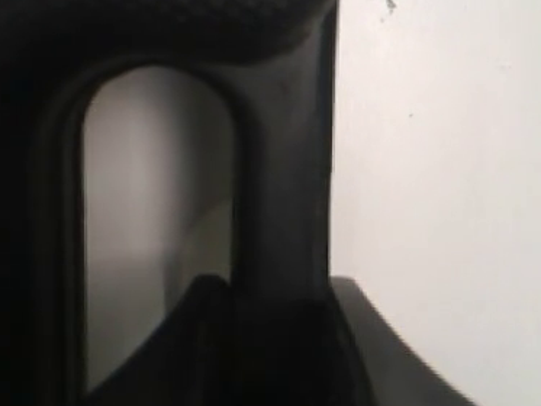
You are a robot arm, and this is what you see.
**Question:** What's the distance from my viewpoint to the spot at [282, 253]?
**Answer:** 10.6 centimeters, roughly.

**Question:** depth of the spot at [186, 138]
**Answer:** The spot at [186, 138] sits about 13.9 centimeters away.

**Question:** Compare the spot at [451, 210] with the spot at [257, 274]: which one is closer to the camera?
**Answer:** Closer: the spot at [257, 274]

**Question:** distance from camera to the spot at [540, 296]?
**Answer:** About 15.9 centimeters from the camera.

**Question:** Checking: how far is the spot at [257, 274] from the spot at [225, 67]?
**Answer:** Somewhere around 3.1 centimeters.

